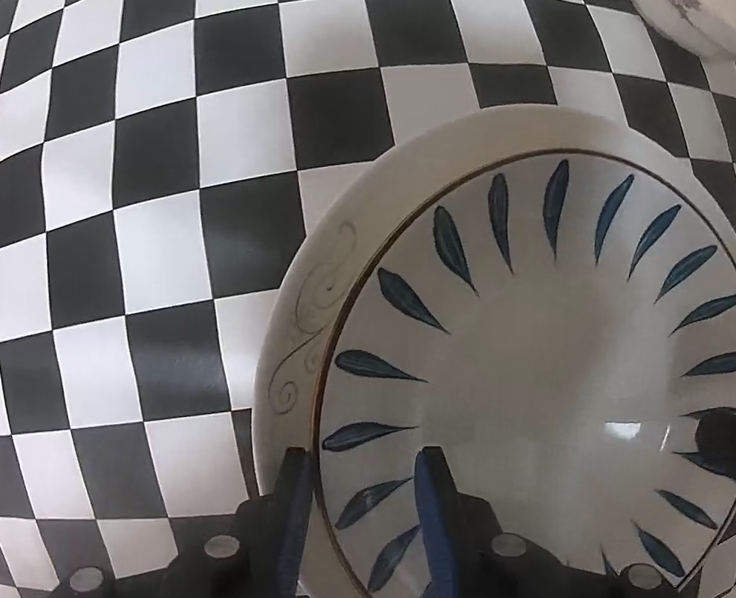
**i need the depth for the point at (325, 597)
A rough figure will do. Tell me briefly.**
Depth: 112 mm.

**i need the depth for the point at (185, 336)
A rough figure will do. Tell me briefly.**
Depth: 153 mm.

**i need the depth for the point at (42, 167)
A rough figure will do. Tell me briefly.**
Depth: 149 mm.

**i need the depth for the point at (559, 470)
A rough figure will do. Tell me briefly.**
Depth: 147 mm.

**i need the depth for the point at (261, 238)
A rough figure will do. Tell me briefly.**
Depth: 156 mm.

